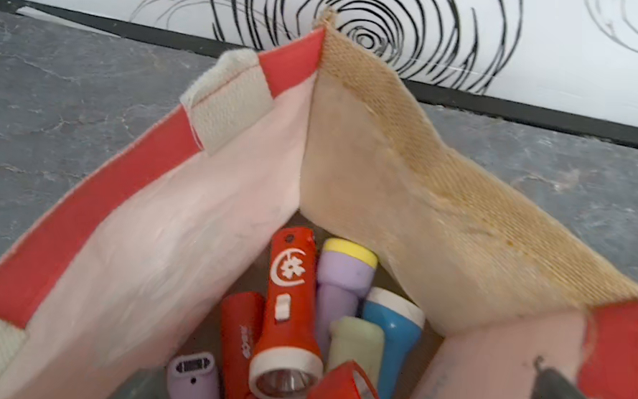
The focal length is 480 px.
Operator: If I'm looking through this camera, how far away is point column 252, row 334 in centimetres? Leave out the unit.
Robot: 36.3
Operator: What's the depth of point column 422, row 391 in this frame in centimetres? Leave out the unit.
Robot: 36.8
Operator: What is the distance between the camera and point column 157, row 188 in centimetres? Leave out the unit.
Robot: 22.5
